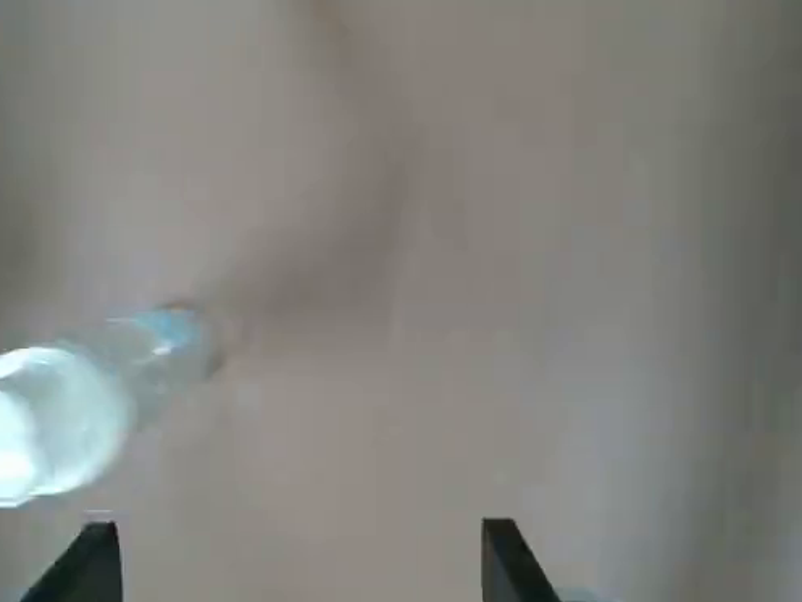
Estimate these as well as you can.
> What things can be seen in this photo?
A blurry clear bottle, two dark gripper fingers and a plain greyish-brown surface are in view.
> Distance of the bottle at (66,410) from the gripper fingertips in cm?
14.9
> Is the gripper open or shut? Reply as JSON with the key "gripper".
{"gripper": "open"}
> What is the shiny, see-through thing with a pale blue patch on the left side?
It looks like a clear bottle, though it is blurred.
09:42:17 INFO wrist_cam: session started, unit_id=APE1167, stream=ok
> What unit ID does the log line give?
APE1167
